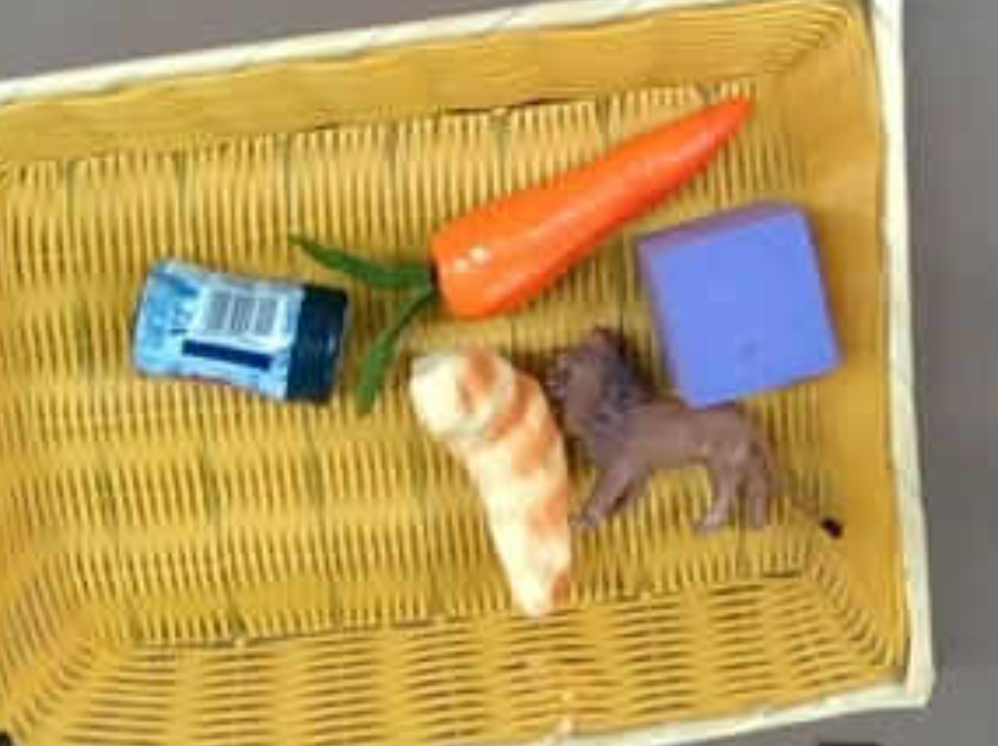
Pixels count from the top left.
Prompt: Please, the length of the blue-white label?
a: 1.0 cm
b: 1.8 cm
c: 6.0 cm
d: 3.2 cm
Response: c

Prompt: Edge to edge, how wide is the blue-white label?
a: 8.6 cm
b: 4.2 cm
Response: b

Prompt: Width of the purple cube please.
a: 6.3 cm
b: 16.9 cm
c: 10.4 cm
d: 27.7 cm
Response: a

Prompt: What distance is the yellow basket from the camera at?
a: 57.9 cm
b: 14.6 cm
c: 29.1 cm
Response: a

